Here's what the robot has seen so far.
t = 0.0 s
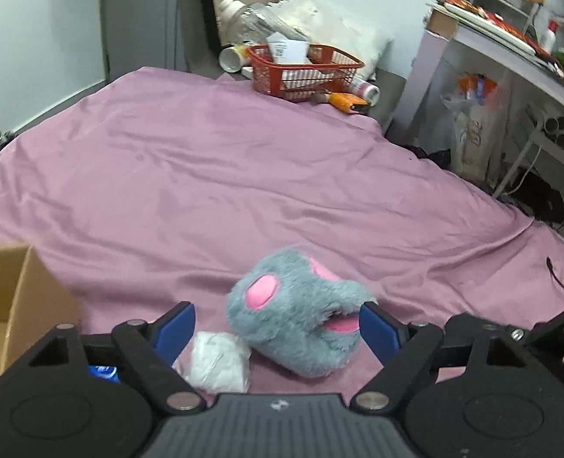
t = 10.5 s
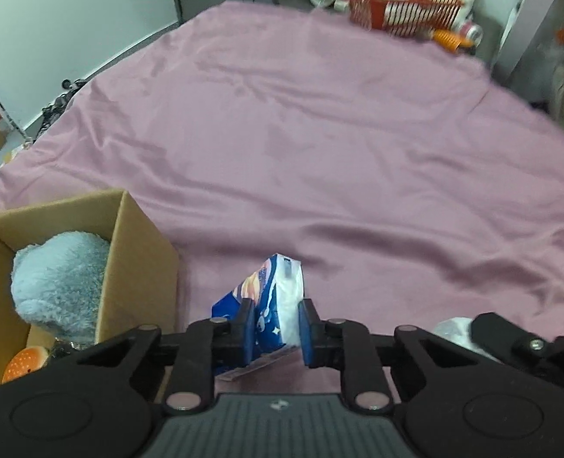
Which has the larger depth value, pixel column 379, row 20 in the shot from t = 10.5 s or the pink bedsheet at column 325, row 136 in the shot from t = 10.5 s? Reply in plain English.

Pixel column 379, row 20 in the shot from t = 10.5 s is farther.

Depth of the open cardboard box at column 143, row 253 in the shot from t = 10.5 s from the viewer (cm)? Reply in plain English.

16.6 cm or so.

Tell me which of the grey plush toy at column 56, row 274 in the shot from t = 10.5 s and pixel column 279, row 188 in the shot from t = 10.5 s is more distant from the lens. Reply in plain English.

Pixel column 279, row 188 in the shot from t = 10.5 s, it's more distant.

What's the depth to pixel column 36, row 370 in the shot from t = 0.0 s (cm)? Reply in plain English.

About 5.7 cm from the camera.

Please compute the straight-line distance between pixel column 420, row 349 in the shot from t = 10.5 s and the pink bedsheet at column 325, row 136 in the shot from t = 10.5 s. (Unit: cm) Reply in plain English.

23.6 cm

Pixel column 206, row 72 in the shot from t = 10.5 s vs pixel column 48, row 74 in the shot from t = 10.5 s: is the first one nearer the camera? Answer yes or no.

yes

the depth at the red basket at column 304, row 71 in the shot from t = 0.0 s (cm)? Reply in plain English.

Roughly 49.2 cm.

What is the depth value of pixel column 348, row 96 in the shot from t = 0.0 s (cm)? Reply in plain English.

About 52.6 cm from the camera.

